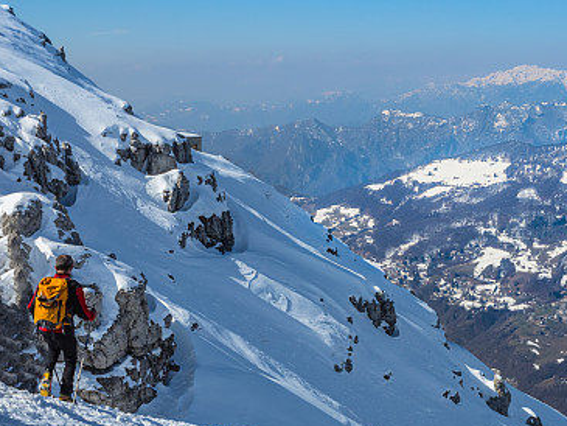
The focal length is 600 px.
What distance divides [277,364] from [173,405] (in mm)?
10425

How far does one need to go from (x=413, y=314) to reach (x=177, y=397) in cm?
4704

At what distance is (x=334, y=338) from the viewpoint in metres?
48.5

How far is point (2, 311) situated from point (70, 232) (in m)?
5.34

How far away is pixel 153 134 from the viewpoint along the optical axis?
58.1 m

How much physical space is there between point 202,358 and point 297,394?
662 centimetres

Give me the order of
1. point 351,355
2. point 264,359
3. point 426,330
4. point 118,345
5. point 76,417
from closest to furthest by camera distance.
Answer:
point 76,417 < point 118,345 < point 264,359 < point 351,355 < point 426,330

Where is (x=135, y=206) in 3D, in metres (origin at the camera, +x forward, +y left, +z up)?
(50.64, 11.08, 0.73)

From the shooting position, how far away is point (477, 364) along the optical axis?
73527mm

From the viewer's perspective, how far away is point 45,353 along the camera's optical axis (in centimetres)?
2047

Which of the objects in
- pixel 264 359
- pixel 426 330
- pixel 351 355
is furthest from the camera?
pixel 426 330

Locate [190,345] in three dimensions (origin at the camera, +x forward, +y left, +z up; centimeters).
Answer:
(3619, 486, -737)

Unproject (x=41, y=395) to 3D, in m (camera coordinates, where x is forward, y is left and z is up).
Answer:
(18.61, 6.37, -4.92)

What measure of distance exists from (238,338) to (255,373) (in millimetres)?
4505

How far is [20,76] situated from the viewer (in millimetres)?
56795

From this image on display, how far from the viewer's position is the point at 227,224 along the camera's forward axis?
55737 mm

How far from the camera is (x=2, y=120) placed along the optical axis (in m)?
42.6

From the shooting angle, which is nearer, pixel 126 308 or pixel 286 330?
pixel 126 308

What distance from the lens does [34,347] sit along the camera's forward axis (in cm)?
2921

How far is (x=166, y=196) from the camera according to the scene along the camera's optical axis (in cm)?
5226

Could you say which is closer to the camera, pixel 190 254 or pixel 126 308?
pixel 126 308

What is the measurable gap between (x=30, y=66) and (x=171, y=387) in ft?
135

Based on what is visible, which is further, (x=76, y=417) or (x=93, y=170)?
(x=93, y=170)
